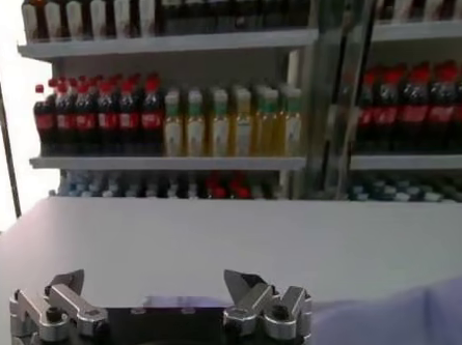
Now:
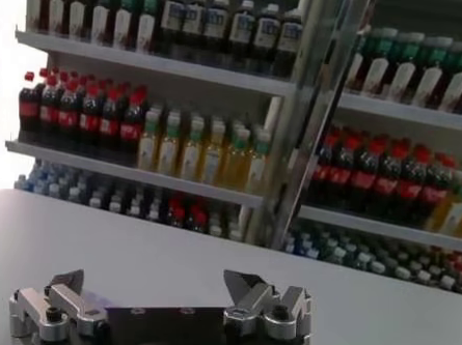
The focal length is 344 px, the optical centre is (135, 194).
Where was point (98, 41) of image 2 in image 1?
[101, 36]
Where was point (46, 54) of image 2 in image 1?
[50, 65]
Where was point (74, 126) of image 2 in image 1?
[94, 128]
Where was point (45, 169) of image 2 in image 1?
[72, 180]
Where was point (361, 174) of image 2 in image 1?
[410, 108]
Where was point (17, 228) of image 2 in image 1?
[71, 233]
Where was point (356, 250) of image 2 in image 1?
[419, 191]
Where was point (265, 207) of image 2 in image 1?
[307, 168]
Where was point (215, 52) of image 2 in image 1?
[224, 17]
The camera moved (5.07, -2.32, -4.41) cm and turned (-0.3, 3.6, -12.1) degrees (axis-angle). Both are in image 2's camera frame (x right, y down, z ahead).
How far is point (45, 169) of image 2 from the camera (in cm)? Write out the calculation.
In image 1: (72, 180)
Lens distortion: small
Corrected for the turn = (72, 180) rotated by (0.3, -3.6, 12.1) degrees = (54, 163)
Disparity in x = 54 - 45 = 9 px, too small to triangulate
Depth by eye ≈ 142.0 cm
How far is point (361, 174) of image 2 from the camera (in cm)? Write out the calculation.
In image 1: (410, 108)
Lens distortion: small
Corrected for the turn = (410, 108) rotated by (0.3, -3.6, 12.1) degrees = (388, 165)
Disparity in x = 388 - 361 = 27 px
Pixels from centre = 388 - 135 = 253 px
Depth = (focal length · move right - pixels from centre · move ahead) / disparity = (344 · 5.07 - 253 · (-4.41)) / 27 = (1744.08 - (-1115.73)) / 27 = 2859.81 / 27 = 105.9 cm
